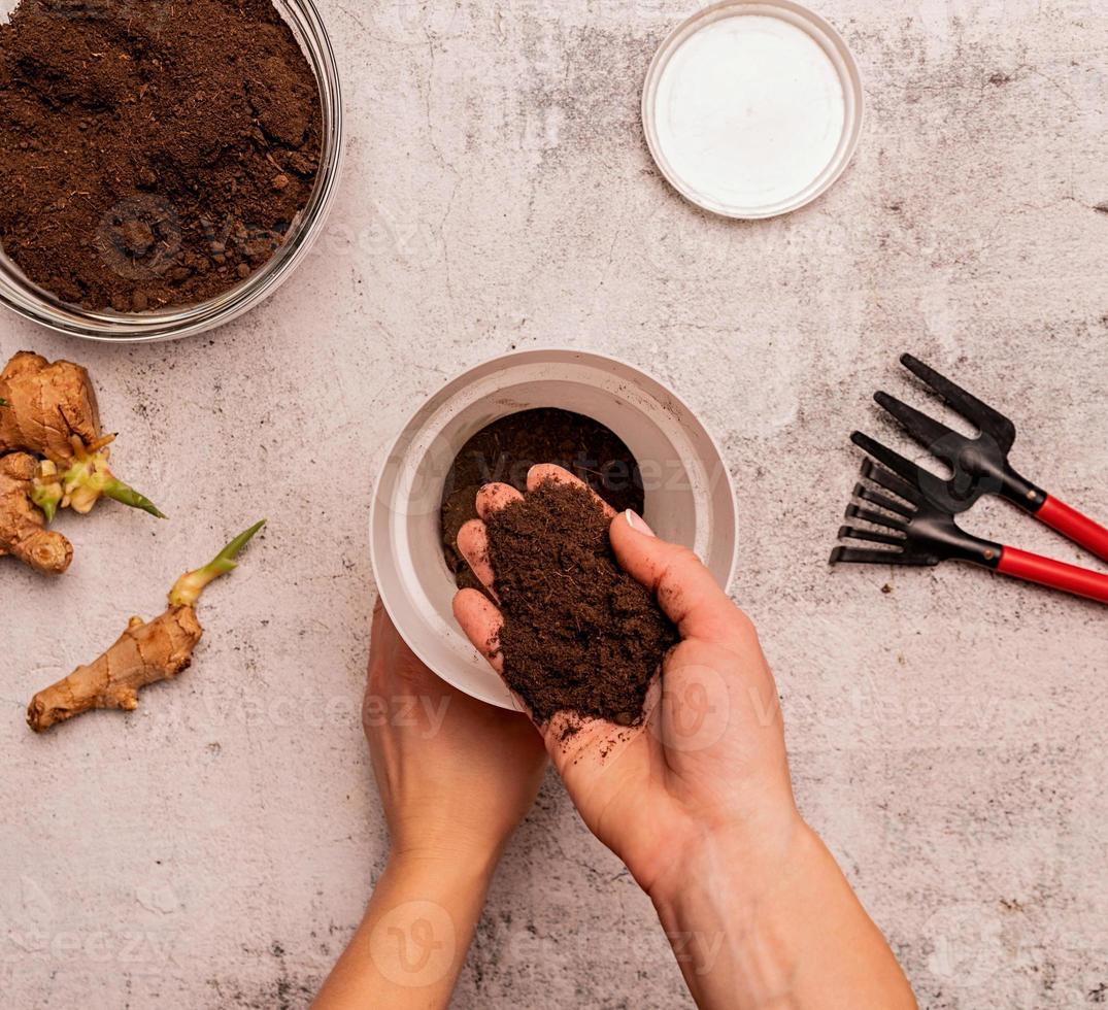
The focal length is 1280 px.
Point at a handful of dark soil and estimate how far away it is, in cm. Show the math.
Location: (573, 609)
Edges: (529, 494), (619, 725)
Size in the image = √((619 - 529)² + (725 - 494)²) = 248 px
Real size ≈ 8.8 cm
Distance = focal length × real size / size in the image = 1280 × 8.8 / 248 = 45.4 cm
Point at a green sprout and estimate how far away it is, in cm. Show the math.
Location: (209, 570)
Edges: (171, 606), (265, 520)
Size in the image = √((265 - 171)² + (606 - 520)²) = 127 px
Real size ≈ 5.6 cm
Distance = focal length × real size / size in the image = 1280 × 5.6 / 127 = 56.4 cm
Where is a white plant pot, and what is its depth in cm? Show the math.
Location: (476, 406)
Edges: (373, 563), (690, 413)
Size in the image = √((690 - 373)² + (563 - 413)²) = 351 px
Real size ≈ 13.2 cm
Distance = focal length × real size / size in the image = 1280 × 13.2 / 351 = 48.1 cm
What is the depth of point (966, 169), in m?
0.569
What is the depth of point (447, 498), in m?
0.510
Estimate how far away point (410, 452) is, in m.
0.476
